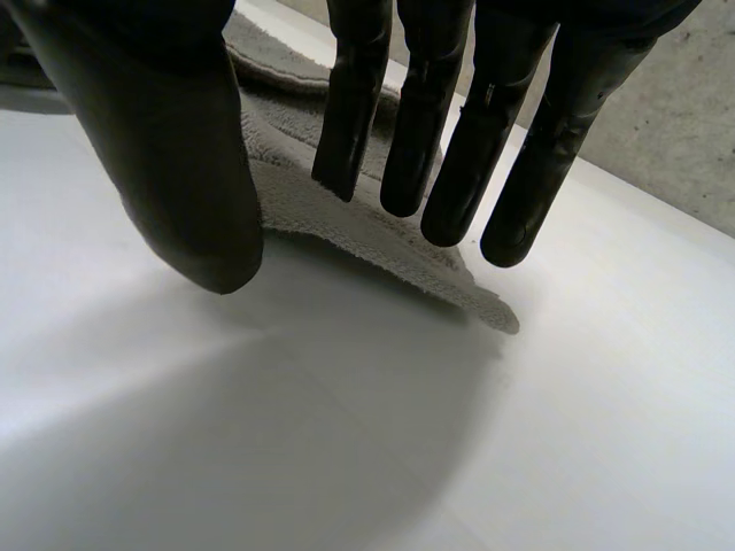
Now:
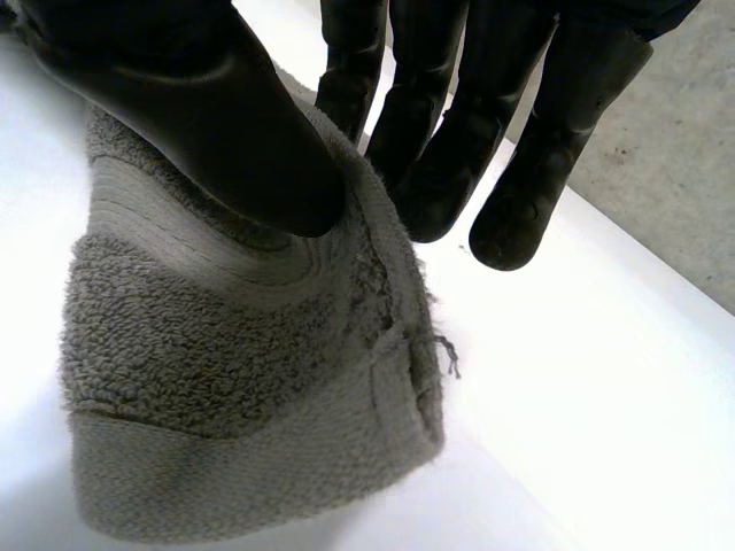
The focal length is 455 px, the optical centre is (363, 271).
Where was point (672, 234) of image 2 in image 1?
out of view
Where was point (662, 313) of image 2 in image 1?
out of view
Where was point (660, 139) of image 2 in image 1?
out of view
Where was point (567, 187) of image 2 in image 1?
[670, 206]
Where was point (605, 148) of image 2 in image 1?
[717, 151]
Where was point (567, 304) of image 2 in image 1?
out of view
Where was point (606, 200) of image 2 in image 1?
[727, 216]
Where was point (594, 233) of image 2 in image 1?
[732, 263]
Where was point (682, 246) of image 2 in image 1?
out of view
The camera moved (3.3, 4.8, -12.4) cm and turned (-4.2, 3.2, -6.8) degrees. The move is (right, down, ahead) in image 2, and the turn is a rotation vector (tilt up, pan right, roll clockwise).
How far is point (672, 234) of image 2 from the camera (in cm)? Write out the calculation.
In image 1: out of view, so can't triangulate
Depth by eye ≈ 58.5 cm
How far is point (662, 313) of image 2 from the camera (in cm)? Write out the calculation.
In image 1: out of view, so can't triangulate
Depth by eye ≈ 49.1 cm
